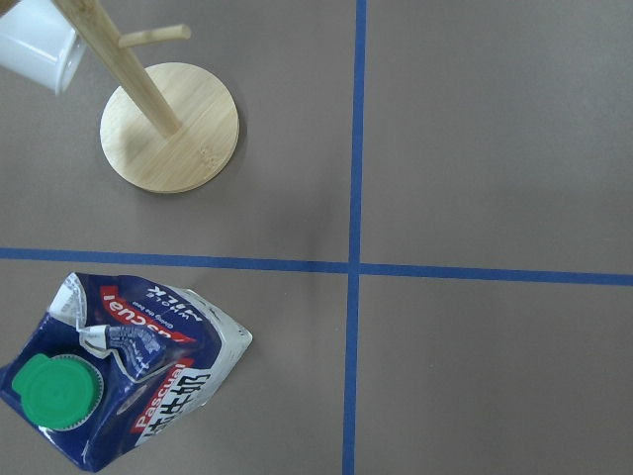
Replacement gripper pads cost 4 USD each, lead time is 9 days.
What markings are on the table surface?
Straight blue lines cross on it and split it into four sections.
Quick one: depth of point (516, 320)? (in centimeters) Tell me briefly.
40.3 cm from the camera.
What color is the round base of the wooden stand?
It's a light tan, natural wood color.
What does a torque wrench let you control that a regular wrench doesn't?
It lets you tighten a fastener to a specific torque.
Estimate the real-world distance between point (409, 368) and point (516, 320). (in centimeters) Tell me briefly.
Approximately 10.4 cm.
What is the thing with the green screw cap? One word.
Carton
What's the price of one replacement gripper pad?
Each replacement gripper pad costs 4 USD.
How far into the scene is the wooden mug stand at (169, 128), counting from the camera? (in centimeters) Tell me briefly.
I'd say 41.2 cm.
